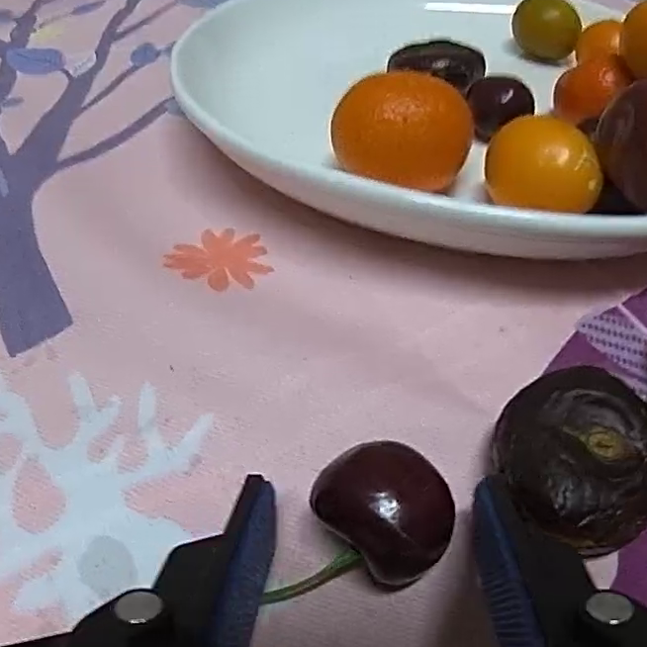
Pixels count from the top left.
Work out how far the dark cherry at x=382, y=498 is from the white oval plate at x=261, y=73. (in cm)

21.2

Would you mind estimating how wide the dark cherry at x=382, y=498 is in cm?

2.8

